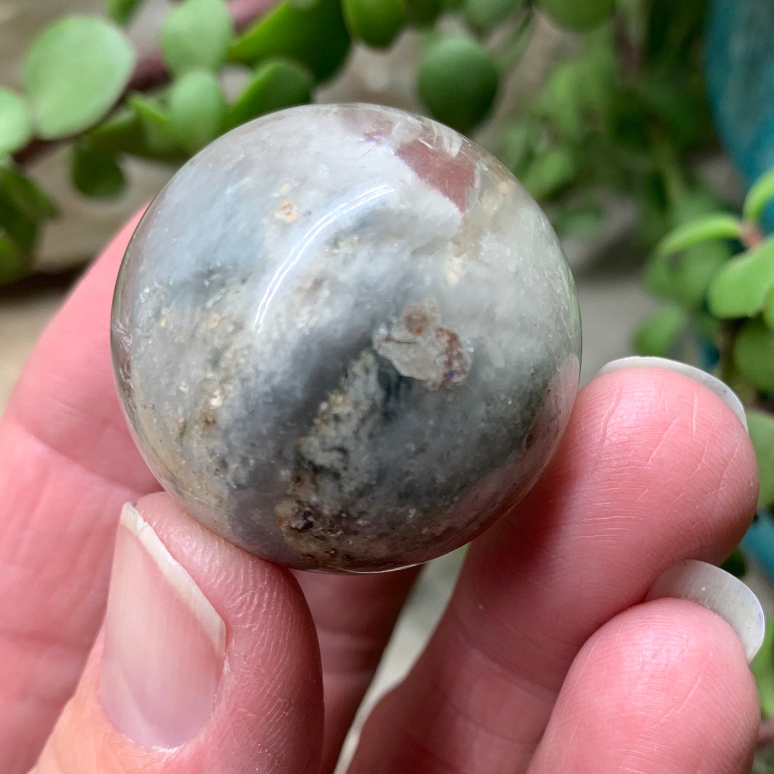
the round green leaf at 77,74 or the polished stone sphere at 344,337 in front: The polished stone sphere.
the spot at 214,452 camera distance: 3.8 in.
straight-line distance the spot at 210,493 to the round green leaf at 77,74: 2.2 in.
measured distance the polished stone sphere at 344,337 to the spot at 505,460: 0.6 in.
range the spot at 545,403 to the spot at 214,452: 1.0 in.
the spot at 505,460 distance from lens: 3.8 in.
